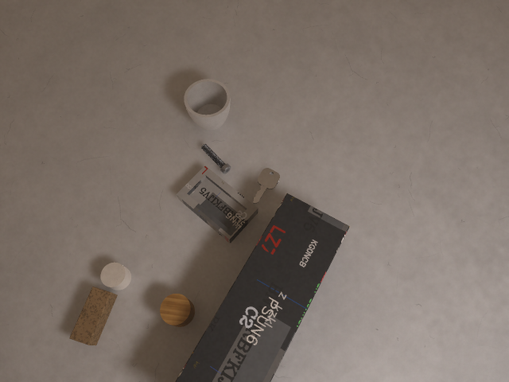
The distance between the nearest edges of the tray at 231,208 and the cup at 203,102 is 5.1 centimeters.
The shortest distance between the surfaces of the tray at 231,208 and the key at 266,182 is 0.5 centimeters.
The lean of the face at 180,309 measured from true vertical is 90°.
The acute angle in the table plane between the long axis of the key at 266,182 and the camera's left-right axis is 60°.
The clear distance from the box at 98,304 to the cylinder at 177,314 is 5.4 centimeters.
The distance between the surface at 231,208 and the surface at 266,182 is 5.2 centimeters.
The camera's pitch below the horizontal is 68°.
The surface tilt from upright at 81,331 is 90°.
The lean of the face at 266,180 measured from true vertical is 90°.
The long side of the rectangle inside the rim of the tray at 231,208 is 6.3 centimeters.
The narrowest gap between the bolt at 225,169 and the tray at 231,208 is 0.9 centimeters.
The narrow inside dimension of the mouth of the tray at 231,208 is 3.0 centimeters.
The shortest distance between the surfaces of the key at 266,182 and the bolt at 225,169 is 3.4 centimeters.
